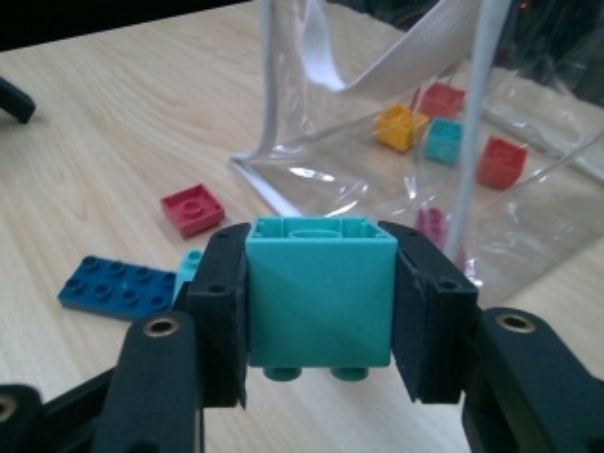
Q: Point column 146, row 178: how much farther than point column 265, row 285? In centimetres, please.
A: 21
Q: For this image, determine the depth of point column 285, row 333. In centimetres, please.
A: 9
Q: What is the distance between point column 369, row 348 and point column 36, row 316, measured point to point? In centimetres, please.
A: 20
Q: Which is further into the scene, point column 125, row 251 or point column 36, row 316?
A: point column 125, row 251
